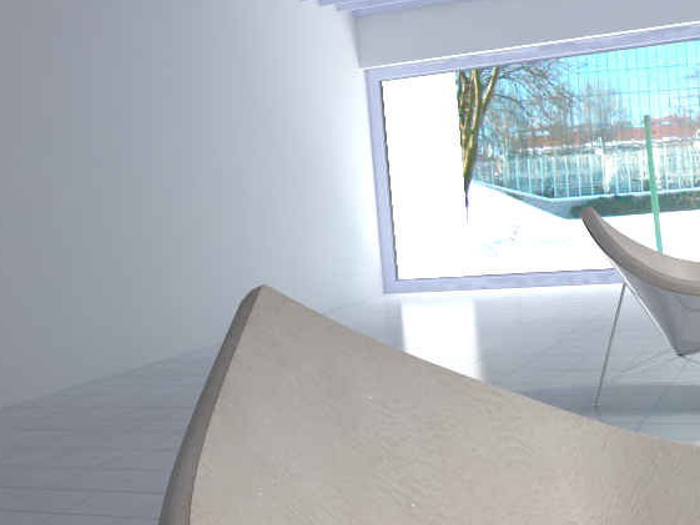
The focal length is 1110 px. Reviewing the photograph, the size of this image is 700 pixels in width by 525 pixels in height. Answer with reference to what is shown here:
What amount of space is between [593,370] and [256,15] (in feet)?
13.5

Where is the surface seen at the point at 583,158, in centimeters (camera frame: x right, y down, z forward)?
(225, -100, 1071)

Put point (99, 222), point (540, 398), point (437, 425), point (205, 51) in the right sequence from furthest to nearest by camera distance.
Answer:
point (205, 51) → point (99, 222) → point (540, 398) → point (437, 425)

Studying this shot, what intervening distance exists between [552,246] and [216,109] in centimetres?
465

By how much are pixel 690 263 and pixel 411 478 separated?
3.32m

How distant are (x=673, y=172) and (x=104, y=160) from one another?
240 inches

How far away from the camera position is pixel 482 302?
332 inches

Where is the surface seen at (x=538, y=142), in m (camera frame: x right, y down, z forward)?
(1.85, -1.18, 10.88)

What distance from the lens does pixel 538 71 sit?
10812 mm

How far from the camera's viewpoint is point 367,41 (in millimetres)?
9604

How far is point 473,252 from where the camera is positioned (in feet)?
36.9

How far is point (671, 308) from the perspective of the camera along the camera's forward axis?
12.4 feet

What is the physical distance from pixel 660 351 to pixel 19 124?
338 cm

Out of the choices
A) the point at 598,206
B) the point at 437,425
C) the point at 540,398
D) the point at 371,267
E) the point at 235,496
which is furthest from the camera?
the point at 598,206

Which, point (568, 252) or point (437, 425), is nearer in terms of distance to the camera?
point (437, 425)

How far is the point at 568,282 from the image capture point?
9221mm

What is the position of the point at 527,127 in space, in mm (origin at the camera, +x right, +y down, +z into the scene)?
(1744, -1329, 10907)

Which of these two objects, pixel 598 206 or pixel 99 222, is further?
pixel 598 206

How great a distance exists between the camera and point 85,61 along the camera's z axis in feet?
19.9

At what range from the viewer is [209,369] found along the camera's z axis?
19.9ft

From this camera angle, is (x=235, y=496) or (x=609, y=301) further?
(x=609, y=301)

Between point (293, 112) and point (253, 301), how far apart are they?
7.12 metres

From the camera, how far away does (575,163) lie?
1075 centimetres
